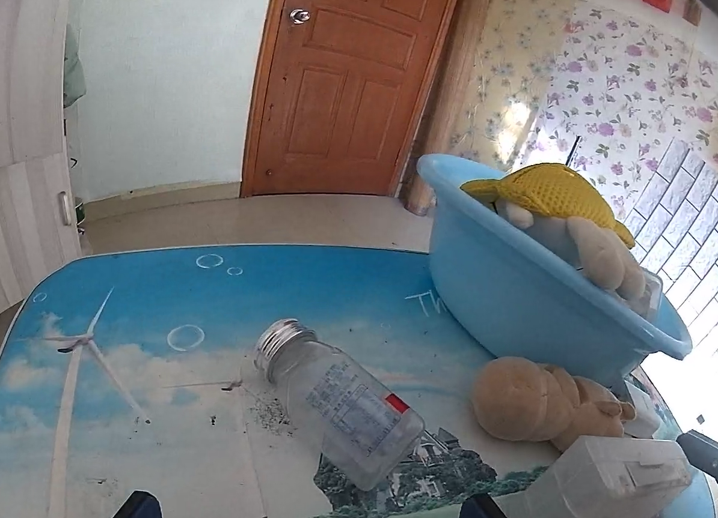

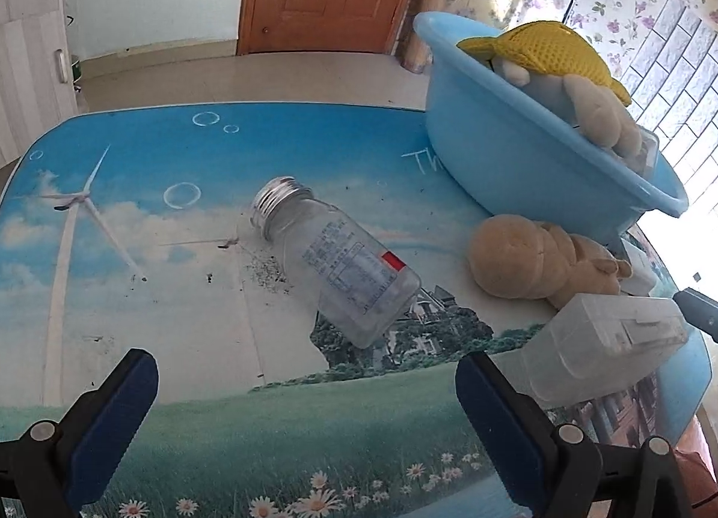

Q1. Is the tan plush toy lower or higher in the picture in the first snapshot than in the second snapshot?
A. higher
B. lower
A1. B. lower

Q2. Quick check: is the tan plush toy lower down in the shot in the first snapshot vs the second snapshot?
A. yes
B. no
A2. A. yes

